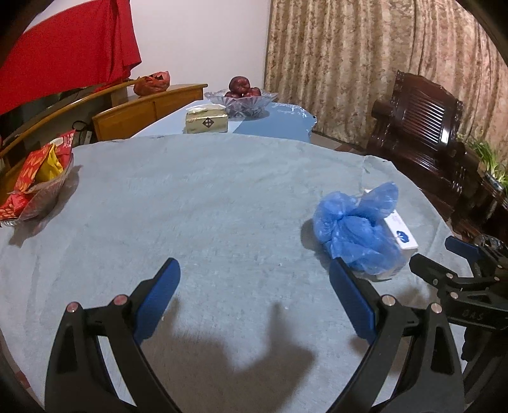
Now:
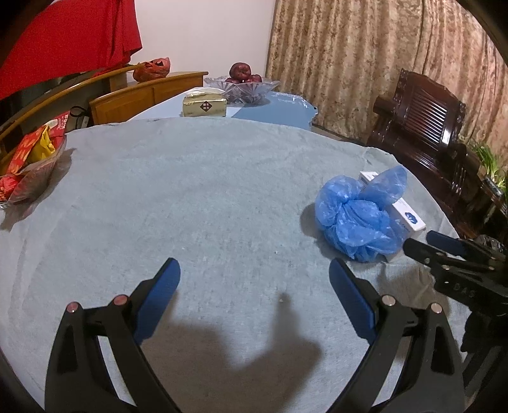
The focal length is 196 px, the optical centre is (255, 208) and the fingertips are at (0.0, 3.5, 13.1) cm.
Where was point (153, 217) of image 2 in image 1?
[163, 235]
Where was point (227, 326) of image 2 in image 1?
[237, 331]
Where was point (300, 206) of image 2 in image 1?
[301, 220]
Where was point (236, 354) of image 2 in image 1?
[246, 356]
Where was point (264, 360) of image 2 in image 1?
[270, 361]
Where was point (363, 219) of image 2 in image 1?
[356, 234]
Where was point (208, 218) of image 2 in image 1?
[216, 235]
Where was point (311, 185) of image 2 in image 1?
[311, 198]
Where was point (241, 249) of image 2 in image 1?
[248, 262]
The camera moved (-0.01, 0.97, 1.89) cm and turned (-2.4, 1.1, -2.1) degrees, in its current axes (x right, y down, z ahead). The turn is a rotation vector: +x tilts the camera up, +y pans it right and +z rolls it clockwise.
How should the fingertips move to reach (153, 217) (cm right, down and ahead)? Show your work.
Same point in image 1: (163, 235)
Lens distortion: too large to triangulate
Estimated depth ~ 21.2 cm
Right of the camera ~ -12.2 cm
Down from the camera ~ 1.1 cm
From the fingertips = (right, down, depth) - fingertips = (-12.2, 1.1, 21.2) - (0.0, 3.5, 13.1) = (-12.2, -2.4, 8.1) cm
Between the fingers? no
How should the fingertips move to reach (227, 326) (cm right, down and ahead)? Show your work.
Same point in image 1: (237, 331)
Lens distortion: too large to triangulate
Estimated depth ~ 13.6 cm
Right of the camera ~ -2.3 cm
Down from the camera ~ 9.4 cm
From the fingertips = (right, down, depth) - fingertips = (-2.3, 9.4, 13.6) - (0.0, 3.5, 13.1) = (-2.3, 5.9, 0.5) cm
Between the fingers? no
